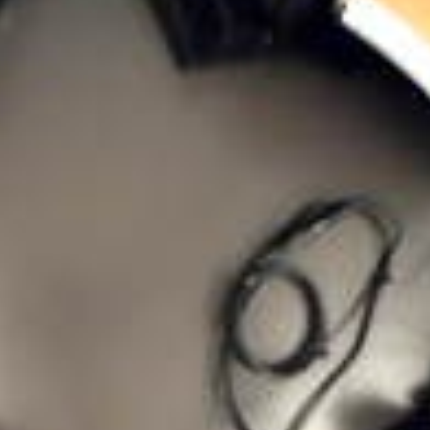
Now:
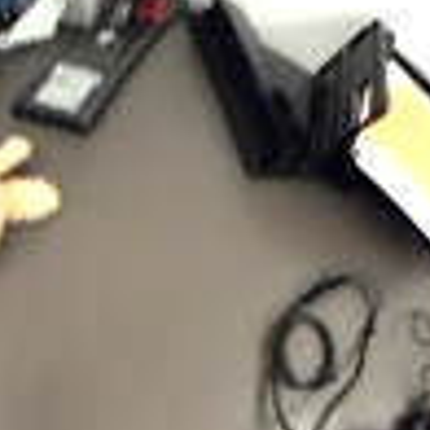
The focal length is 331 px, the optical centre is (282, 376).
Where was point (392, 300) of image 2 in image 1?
[418, 231]
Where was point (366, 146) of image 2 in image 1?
[360, 0]
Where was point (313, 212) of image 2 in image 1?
[293, 108]
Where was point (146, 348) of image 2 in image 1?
[45, 349]
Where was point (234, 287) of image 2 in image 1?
[162, 239]
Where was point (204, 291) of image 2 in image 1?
[115, 254]
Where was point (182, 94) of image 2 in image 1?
out of view
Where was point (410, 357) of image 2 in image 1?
out of view
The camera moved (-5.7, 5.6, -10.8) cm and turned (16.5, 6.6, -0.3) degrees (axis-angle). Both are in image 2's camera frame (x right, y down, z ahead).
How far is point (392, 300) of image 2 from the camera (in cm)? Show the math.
Match in image 1: (418, 231)
Lens distortion: too large to triangulate
Depth by eye ≈ 45.3 cm
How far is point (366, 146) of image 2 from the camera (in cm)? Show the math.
Match in image 1: (360, 0)
Lens distortion: too large to triangulate
Depth by eye ≈ 28.7 cm
